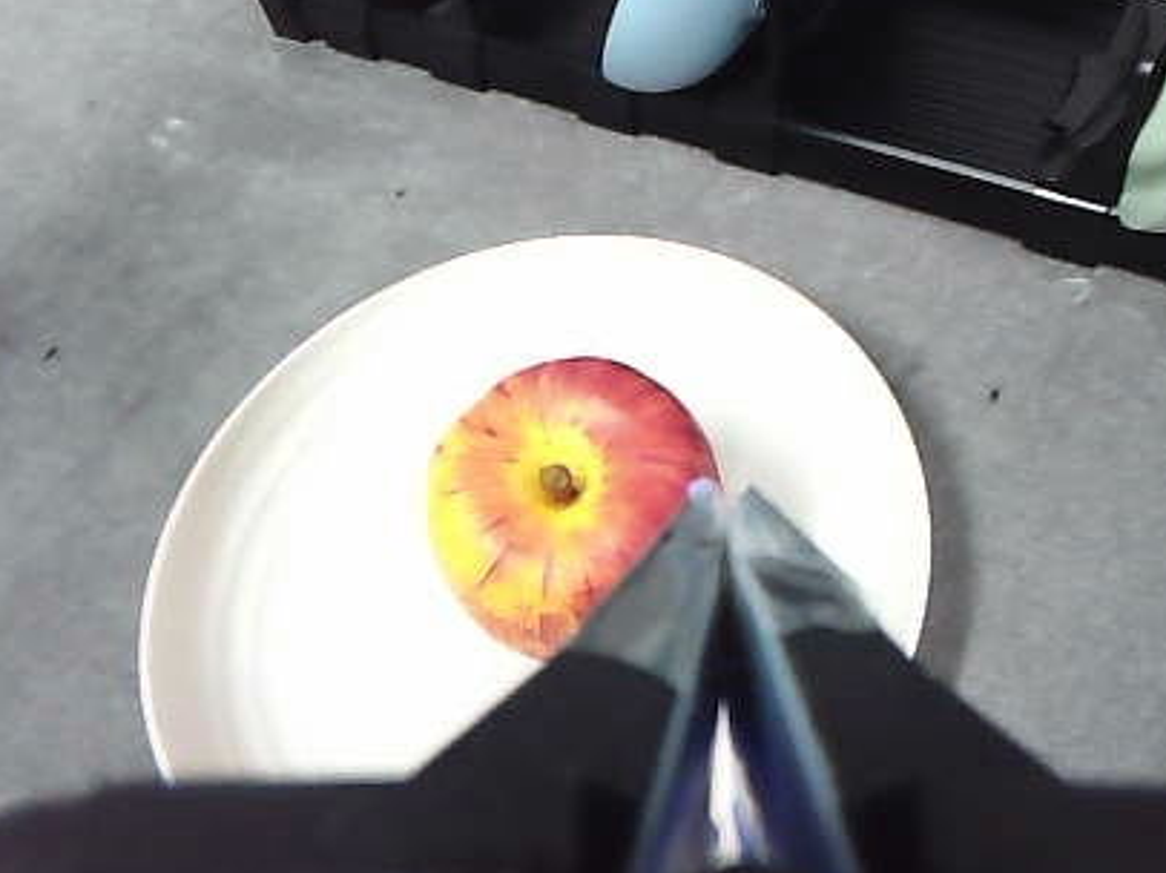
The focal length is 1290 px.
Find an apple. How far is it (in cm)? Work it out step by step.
Position in the image: (561, 478)
Endpoints: (454, 592), (651, 379)
Span in pixels = √((651 - 454)² + (592 - 379)²) = 290 px
Real span ≈ 6.5 cm
Distance = focal length · real span / span in pixels = 1290 · 6.5 / 290 = 28.9 cm
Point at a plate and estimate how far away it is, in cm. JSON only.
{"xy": [311, 650], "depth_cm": 33.6}
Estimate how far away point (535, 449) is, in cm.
29.9
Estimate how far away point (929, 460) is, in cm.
35.9
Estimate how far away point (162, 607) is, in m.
0.331
